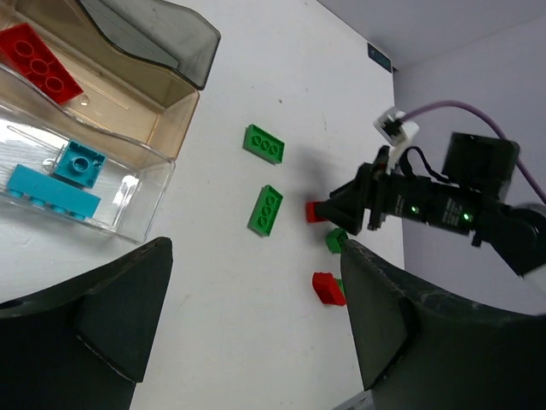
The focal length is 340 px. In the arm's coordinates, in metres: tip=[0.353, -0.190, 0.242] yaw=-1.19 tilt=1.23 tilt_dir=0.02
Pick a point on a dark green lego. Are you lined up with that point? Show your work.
Dark green lego: pixel (268, 204)
Spot straight below the gripper: (85, 259)
Error right in the picture: about 0.218 m
Error up in the picture: about 0.082 m
Picture right, in the arm's axes = (cos(yaw), sin(yaw)) = (cos(-1.19), sin(-1.19)) = (0.372, -0.928)
Picture up, in the arm's axes = (-sin(yaw), cos(yaw)) = (0.928, 0.372)
Move = error right * picture right + error up * picture up = 0.218 * (0.372, -0.928) + 0.082 * (0.928, 0.372) = (0.157, -0.172) m
Target = tip + move = (0.353, -0.190) + (0.157, -0.172) = (0.510, -0.362) m
Distance to move = sqrt(0.157^2 + (-0.172)^2) = 0.233 m
Lined up (within 0.02 m)? 0.233 >= 0.02, so no
